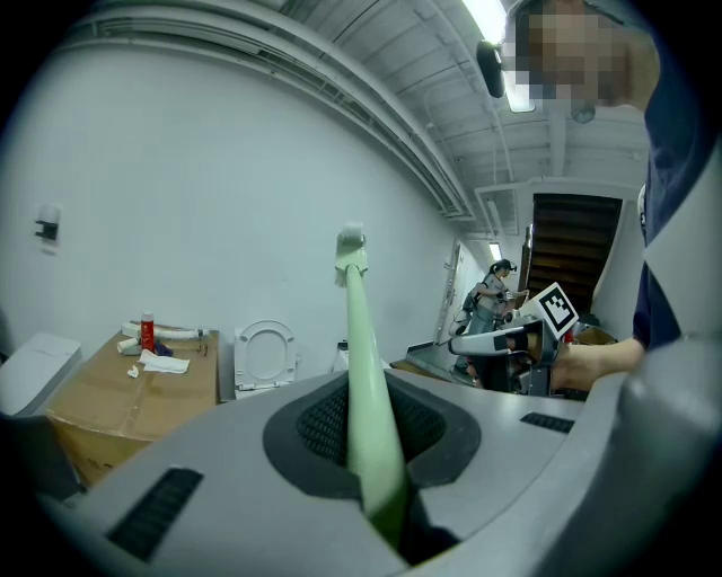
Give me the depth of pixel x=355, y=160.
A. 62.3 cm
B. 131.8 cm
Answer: B. 131.8 cm
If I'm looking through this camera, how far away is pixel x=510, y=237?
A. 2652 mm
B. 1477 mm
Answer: A. 2652 mm
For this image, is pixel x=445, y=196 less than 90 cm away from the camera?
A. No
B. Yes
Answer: A. No
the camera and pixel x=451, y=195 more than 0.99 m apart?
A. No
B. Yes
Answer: B. Yes
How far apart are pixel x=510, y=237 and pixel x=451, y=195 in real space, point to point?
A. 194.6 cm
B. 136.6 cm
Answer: A. 194.6 cm
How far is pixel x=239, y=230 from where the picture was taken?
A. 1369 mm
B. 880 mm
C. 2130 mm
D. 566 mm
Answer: B. 880 mm
